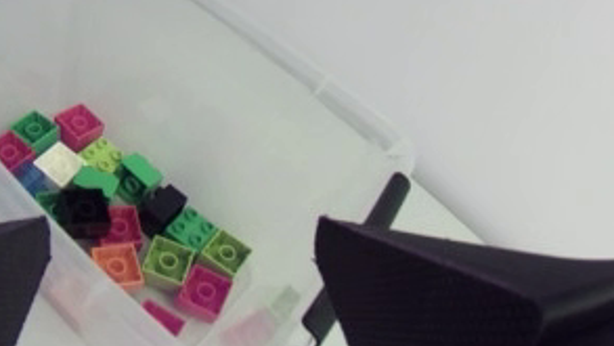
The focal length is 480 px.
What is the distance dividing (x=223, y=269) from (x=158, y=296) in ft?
0.169

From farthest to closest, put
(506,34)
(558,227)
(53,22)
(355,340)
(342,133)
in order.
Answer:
(558,227) → (506,34) → (53,22) → (342,133) → (355,340)

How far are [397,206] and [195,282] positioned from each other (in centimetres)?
17.2

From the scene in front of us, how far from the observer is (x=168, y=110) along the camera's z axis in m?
0.327

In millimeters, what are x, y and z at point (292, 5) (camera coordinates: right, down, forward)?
(-12, -192, 527)

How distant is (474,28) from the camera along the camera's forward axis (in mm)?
442

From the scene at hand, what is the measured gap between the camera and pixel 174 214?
348 mm

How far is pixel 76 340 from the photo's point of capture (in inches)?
11.26

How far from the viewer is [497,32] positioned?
0.433m

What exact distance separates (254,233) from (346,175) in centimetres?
9.3

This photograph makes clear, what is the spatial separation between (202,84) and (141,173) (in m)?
0.092

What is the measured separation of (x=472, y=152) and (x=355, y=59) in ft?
0.551

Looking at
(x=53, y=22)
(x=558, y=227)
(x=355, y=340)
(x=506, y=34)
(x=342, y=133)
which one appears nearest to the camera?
(x=355, y=340)

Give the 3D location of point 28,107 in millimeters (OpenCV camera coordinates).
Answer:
(-224, -49, 337)

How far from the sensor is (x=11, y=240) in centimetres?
7.8

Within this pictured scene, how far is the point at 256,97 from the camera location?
0.966 feet

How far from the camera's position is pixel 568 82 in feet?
1.374

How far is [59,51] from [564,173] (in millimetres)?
504

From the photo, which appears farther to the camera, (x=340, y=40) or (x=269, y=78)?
(x=340, y=40)

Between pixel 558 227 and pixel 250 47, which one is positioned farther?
pixel 558 227

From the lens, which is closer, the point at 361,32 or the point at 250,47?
the point at 250,47

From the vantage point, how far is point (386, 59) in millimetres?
507

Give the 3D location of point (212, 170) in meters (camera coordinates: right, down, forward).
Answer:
(-0.067, -0.001, 0.336)
